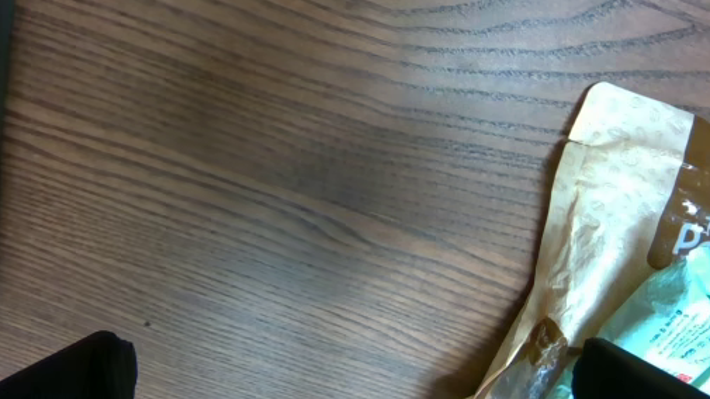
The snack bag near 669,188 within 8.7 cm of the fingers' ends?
no

